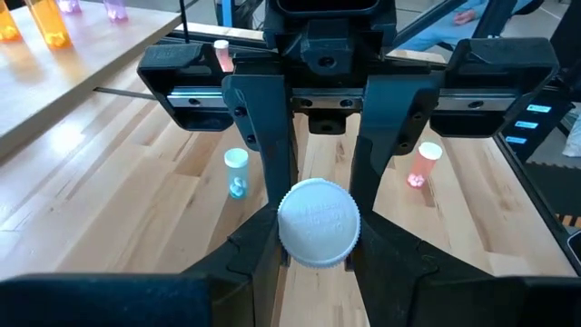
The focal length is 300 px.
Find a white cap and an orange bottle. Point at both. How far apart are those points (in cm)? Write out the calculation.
White cap: at (320, 219), depth ≈ 9.6 cm
Orange bottle: at (45, 17), depth ≈ 28.9 cm
Difference across the image ≈ 30.2 cm
Depth difference = 28.9 − 9.6 = 19.3 cm
Total distance = √(difference across the image² + depth difference²) = √(30.2² + 19.3²) = 35.8 cm
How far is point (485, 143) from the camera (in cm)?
49.1
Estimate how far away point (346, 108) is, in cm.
14.7
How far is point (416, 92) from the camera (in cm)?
12.8
